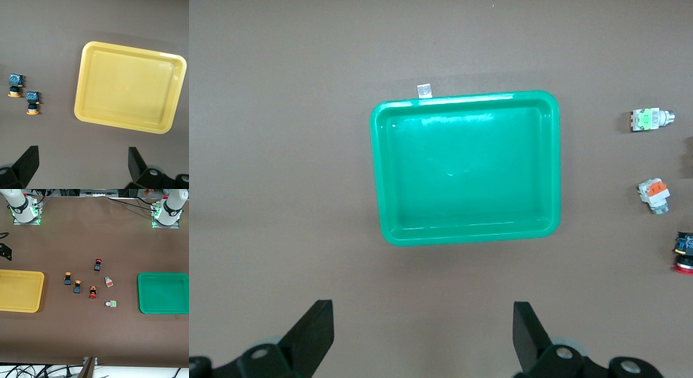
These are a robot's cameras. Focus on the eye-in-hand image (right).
so is the green tray @ 465,237 left of the tool tip or what
(A) Yes
(B) No
B
Looking down the gripper's axis, how far ahead of the tips is the green tray @ 465,237?
(A) 20.9 centimeters
(B) 75.0 centimeters
(C) 39.6 centimeters
(D) 11.1 centimeters
C
